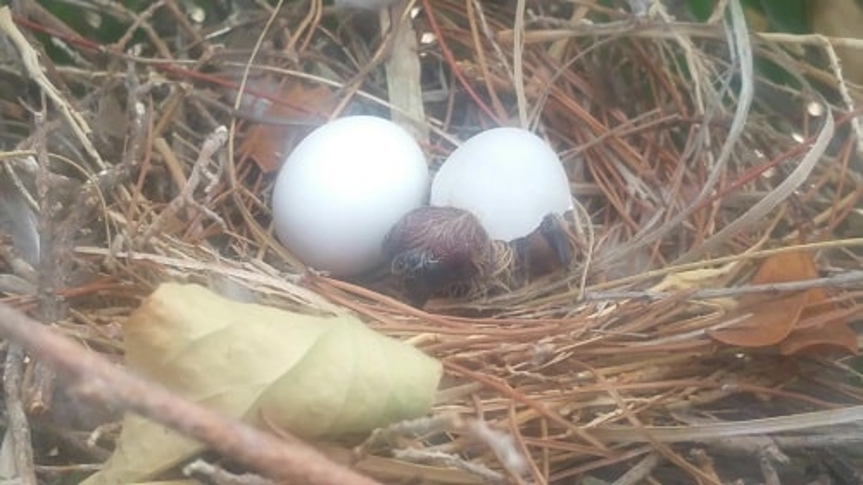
### How far away from the viewer does the newly hatched chick @ (468, 252) sit in inches? No need to be exact. Digits only.
13

### Please tell me the depth of the brown dry leaf @ (772, 308) as seen from the camera. In inches, please. No need to be exact. Digits only.
12

### What is the direct line distance between the brown dry leaf @ (772, 308) and the newly hatched chick @ (468, 252) in inches? No need to be exact. Digits only.
2

### The spot at (444, 61) vs the spot at (648, 389): is the first one farther from the camera? (Y/N)
Y.

### Estimate the distance between the camera and the spot at (378, 244). In inches, please. No need to be exact. Digits only.
13

### From this vantage point, how far off is the spot at (190, 368) in inches? No need to be exact. Digits only.
11

### How far from the spot at (190, 368) is the spot at (648, 389) in inches? No need to be exact. Digits only.
3

